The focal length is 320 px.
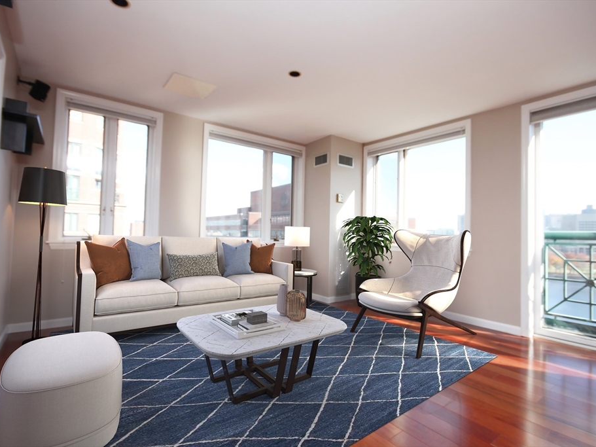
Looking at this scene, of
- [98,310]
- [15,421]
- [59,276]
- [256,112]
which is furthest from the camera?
[256,112]

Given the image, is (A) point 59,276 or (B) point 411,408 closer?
(B) point 411,408

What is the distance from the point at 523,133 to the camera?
3.50 meters

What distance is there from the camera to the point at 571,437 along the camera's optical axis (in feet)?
5.40

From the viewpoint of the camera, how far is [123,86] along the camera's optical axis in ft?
11.6

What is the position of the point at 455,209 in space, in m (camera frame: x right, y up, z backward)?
(2.11, 0.18, -4.23)

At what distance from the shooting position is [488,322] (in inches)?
145

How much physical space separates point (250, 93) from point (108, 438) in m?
3.28

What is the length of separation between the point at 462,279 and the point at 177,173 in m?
3.91

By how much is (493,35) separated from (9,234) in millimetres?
4565

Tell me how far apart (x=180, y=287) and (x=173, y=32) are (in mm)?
2286

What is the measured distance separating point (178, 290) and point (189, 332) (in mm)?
1392

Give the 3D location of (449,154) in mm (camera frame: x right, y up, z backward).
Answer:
(2091, 945, -4349)

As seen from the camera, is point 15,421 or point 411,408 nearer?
point 15,421

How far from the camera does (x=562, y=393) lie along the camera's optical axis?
2115 millimetres

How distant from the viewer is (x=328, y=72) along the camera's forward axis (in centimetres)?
311

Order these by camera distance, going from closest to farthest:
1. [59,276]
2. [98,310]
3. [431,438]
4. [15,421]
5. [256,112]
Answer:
[15,421]
[431,438]
[98,310]
[59,276]
[256,112]

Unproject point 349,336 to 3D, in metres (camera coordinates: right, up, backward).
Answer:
(0.52, -1.13, -3.21)

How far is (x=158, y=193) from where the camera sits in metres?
4.09

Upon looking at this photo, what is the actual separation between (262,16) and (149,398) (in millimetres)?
2685

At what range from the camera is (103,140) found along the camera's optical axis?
3832 mm

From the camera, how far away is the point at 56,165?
3.48 m

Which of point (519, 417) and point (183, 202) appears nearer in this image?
point (519, 417)
